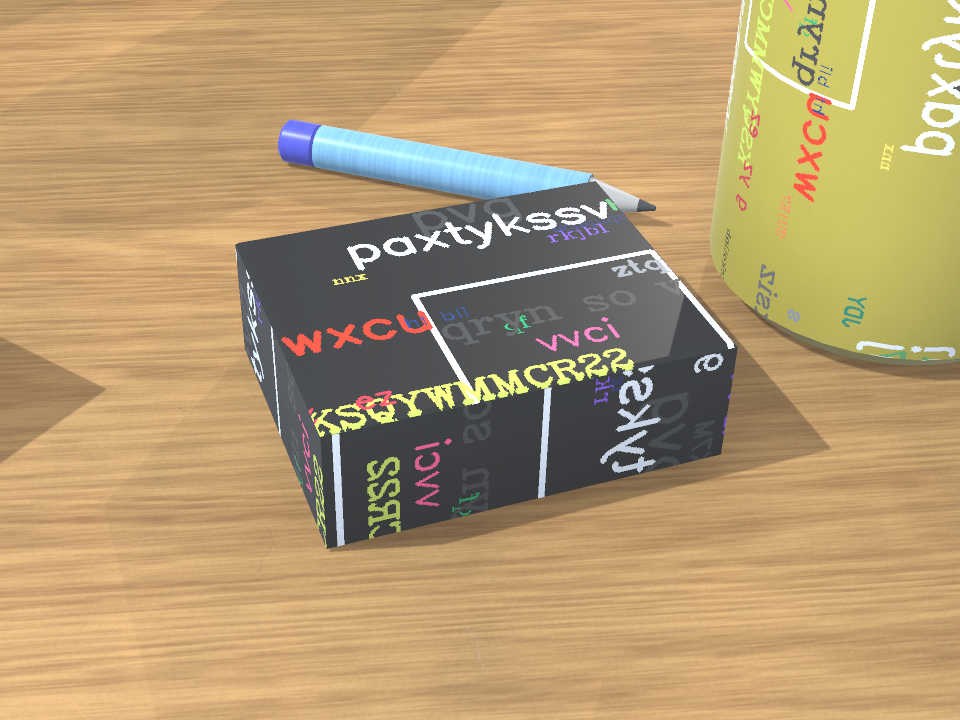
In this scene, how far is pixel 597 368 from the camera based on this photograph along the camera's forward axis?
0.922 feet

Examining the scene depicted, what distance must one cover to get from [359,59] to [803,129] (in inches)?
7.37

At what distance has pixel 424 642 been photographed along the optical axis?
0.263 m

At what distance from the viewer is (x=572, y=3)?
0.493 m

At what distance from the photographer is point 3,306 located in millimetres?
344

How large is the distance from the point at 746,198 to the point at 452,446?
0.100 metres

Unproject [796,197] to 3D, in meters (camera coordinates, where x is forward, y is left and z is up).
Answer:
(0.316, -0.068, 0.035)

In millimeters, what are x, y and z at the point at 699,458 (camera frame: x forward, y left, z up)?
(304, -46, -20)

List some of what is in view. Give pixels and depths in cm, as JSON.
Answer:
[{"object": "box", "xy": [478, 358], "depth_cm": 28.3}]

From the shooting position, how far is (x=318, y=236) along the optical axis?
317 millimetres

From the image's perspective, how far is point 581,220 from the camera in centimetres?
32.4

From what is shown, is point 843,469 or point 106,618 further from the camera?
point 843,469

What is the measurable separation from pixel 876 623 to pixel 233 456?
5.19 inches

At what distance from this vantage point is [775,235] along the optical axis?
32.5 cm

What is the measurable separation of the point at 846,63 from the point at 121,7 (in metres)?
0.276

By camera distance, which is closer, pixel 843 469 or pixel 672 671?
pixel 672 671

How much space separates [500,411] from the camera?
27.6cm
